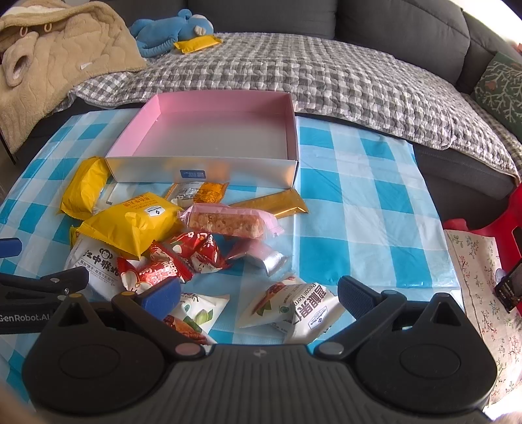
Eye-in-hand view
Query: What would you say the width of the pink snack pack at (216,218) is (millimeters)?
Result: 26 mm
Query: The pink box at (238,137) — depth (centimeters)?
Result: 36.4 cm
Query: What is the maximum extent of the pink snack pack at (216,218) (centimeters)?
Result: 10.2 cm
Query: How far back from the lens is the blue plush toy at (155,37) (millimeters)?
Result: 551 mm
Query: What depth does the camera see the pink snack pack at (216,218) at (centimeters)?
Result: 22.7 cm
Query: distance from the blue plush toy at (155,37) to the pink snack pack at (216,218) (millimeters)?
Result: 724 mm
